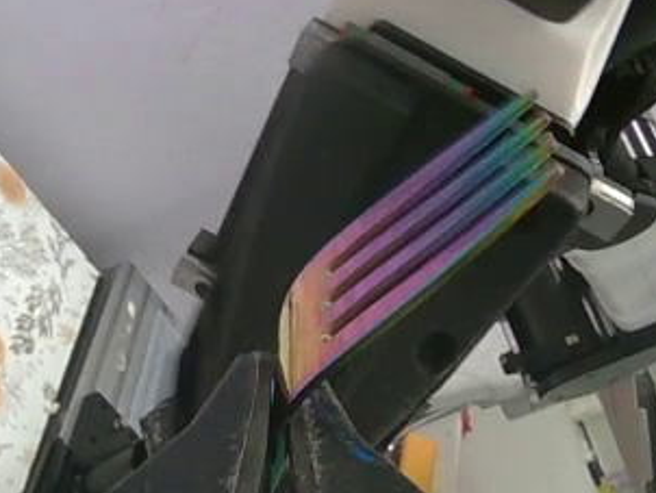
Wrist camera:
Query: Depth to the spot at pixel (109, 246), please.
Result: Close to 84.3 cm.
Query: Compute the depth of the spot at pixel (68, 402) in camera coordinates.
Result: It's about 67.0 cm away.
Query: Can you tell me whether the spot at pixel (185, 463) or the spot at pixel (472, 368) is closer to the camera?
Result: The spot at pixel (185, 463) is closest.
